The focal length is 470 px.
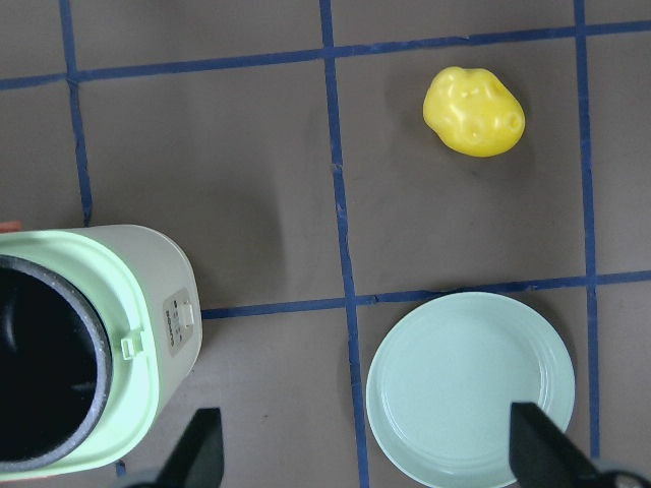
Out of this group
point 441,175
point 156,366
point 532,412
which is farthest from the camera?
point 441,175

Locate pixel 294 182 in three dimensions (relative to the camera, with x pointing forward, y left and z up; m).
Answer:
(0.456, 0.036, 0.057)

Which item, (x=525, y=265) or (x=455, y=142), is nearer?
(x=455, y=142)

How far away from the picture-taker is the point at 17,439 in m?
0.323

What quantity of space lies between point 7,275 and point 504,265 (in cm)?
43.0

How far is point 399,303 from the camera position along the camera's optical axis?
468 millimetres

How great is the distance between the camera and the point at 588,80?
44.7 centimetres

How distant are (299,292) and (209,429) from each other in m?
0.336

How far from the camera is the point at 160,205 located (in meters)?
0.457

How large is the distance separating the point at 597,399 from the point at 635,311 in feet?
0.318

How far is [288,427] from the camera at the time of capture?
18.90 inches

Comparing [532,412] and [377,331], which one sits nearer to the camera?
[532,412]

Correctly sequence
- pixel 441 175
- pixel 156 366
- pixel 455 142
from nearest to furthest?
pixel 156 366 < pixel 455 142 < pixel 441 175

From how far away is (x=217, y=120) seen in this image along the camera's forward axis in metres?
0.450

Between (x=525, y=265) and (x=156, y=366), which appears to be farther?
(x=525, y=265)

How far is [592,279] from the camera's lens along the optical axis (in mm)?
466

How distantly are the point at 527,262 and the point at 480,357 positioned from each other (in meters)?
0.105

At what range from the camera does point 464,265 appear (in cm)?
46.5

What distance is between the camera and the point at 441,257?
0.464m

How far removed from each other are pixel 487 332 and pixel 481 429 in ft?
0.331

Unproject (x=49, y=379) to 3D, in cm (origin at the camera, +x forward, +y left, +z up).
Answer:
(38.4, 23.2, -11.4)

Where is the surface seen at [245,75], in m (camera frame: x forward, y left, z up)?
(0.446, 0.082, 0.157)

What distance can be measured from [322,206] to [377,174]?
2.44 inches
